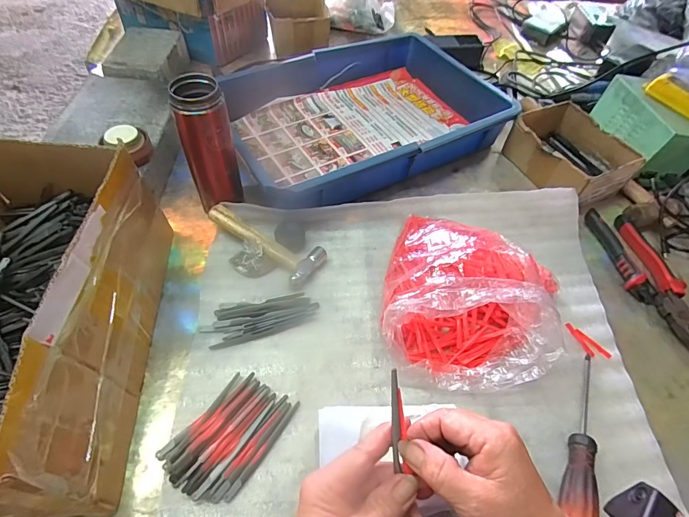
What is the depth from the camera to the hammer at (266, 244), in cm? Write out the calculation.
Opposite edges: (218, 204), (308, 280)
Physical size across the line of sight ≈ 15.0 cm
Size in the image = √((308 - 218)² + (280 - 204)²) = 118 px
Focal length ≈ 400 px
Distance from the camera = focal length · physical size / size in the image = 400 · 15.0 / 118 = 50.8 cm
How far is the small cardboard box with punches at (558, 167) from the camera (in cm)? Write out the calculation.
Opposite edges: (517, 117), (616, 193)
Physical size across the line of sight ≈ 19.9 cm
Size in the image = √((616 - 517)² + (193 - 117)²) = 125 px
Distance from the camera = focal length · physical size / size in the image = 400 · 19.9 / 125 = 63.7 cm
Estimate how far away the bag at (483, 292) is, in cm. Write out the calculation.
Opposite edges: (380, 323), (562, 325)
Physical size across the line of sight ≈ 19.9 cm
Size in the image = √((562 - 380)² + (325 - 323)²) = 182 px
Distance from the camera = focal length · physical size / size in the image = 400 · 19.9 / 182 = 43.7 cm
